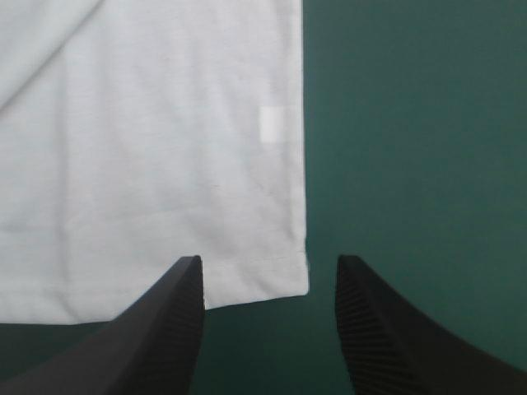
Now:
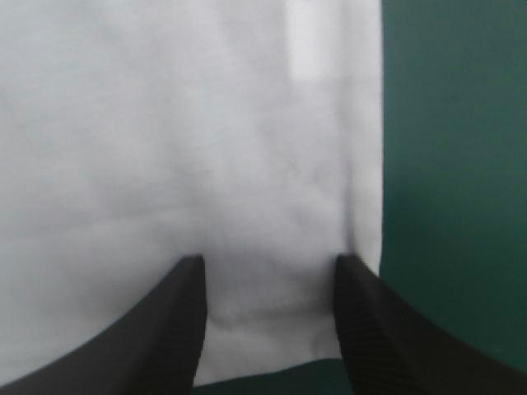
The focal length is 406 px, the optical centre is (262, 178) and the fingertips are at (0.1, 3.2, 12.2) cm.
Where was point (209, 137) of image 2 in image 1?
[218, 168]
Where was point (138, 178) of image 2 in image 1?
[178, 189]
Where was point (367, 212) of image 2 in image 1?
[297, 209]
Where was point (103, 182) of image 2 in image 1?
[159, 190]
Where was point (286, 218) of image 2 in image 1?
[254, 212]
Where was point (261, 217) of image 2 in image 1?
[242, 212]
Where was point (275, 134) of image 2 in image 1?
[251, 169]
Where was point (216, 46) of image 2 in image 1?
[226, 126]
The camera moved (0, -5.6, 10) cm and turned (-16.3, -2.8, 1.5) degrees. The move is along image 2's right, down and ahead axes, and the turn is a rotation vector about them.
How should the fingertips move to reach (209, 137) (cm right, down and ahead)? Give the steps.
Match in image 1: (218, 168)
Lens distortion: small
Without the rotation = (218, 168) rotated by (16.3, 2.8, -1.5) degrees = (235, 50)
Disparity in y = 50 - 137 = -87 px
Pixels from centre = 50 - 178 = -128 px
Depth = (focal length * move down - pixels from centre * move ahead) / disparity = (406 * (-5.6) - (-128) * 10) / (-87) = (-2273.6 - (-1280)) / (-87) = -993.6 / (-87) = 11.4 cm
Right of the camera = (x - centre x) * depth / focal length = (209 - 262) * 11.4 / 406 = -1.5 cm
Down from the camera = (y - centre y) * depth / focal length = (137 - 178) * 11.4 / 406 = -1.2 cm
From the fingertips = (right, down, depth) - fingertips = (-1.5, -1.2, 11.4) - (0.1, 3.2, 12.2) = (-1.6, -4.4, -0.8) cm
Would the fingertips close on that exact spot? no
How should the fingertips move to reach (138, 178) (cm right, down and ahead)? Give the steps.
Match in image 1: (178, 189)
Lens distortion: small
Without the rotation = (178, 189) rotated by (16.3, 2.8, -1.5) degrees = (195, 74)
Disparity in y = 74 - 178 = -104 px
Pixels from centre = 74 - 178 = -104 px
Depth = (focal length * move down - pixels from centre * move ahead) / disparity = (406 * (-5.6) - (-104) * 10) / (-104) = (-2273.6 - (-1040)) / (-104) = -1233.6 / (-104) = 11.9 cm
Right of the camera = (x - centre x) * depth / focal length = (138 - 262) * 11.9 / 406 = -3.6 cm
Down from the camera = (y - centre y) * depth / focal length = (178 - 178) * 11.9 / 406 = 0.0 cm
From the fingertips = (right, down, depth) - fingertips = (-3.6, 0.0, 11.9) - (0.1, 3.2, 12.2) = (-3.7, -3.2, -0.3) cm
Would the fingertips close on that exact spot? no
